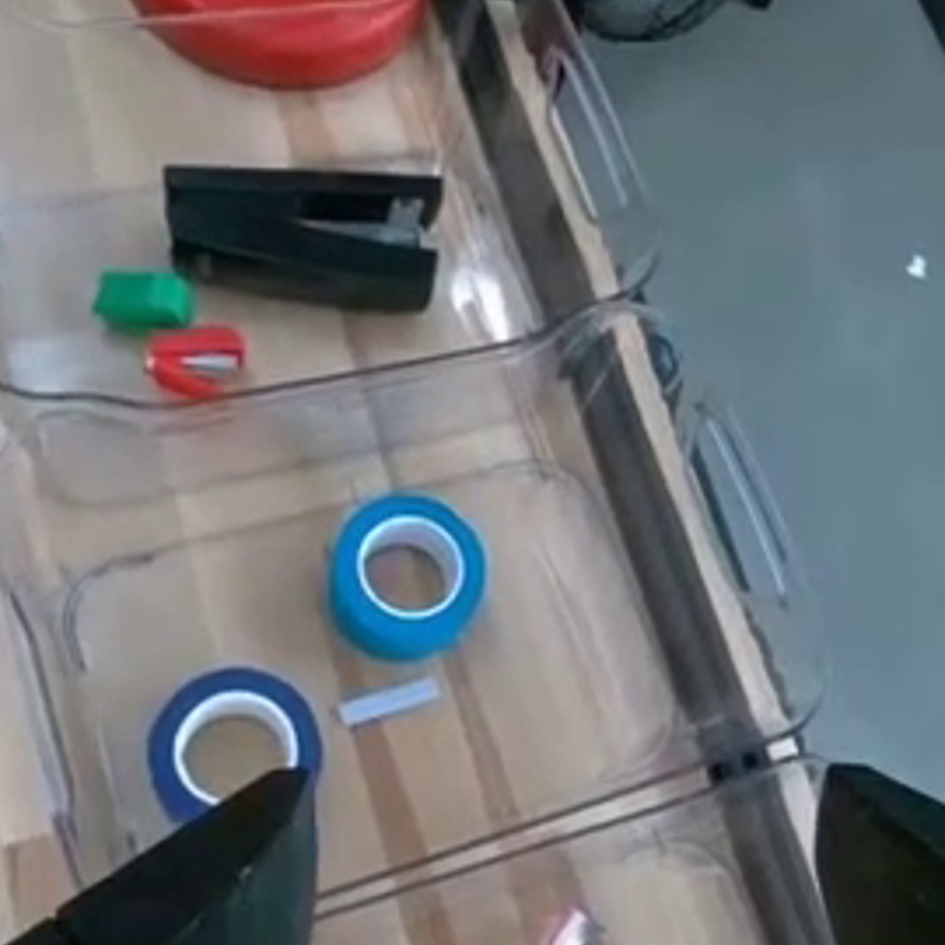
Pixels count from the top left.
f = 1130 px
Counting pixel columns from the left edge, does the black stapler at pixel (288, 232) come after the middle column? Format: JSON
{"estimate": "no"}
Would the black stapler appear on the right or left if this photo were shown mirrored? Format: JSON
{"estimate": "right"}
